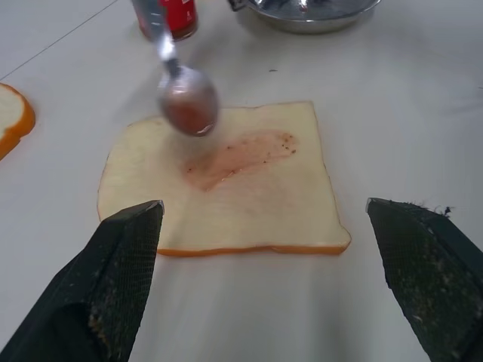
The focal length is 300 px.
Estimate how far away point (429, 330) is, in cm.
7.0
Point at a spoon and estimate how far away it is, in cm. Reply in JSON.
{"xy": [183, 97], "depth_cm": 14.8}
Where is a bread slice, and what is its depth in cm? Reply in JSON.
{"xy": [227, 182], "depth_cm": 16.8}
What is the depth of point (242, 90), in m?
0.230
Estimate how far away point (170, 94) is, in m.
0.148
